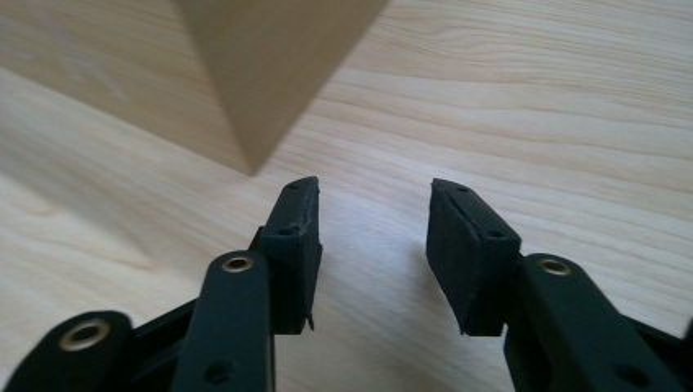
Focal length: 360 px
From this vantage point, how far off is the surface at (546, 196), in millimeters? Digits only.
124
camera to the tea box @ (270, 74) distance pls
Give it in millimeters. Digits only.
117
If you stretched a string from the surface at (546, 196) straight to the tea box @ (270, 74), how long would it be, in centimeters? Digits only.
10.4
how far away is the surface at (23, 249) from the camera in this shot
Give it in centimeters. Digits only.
11.9
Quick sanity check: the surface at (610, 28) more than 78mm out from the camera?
Yes
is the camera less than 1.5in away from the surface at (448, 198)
No
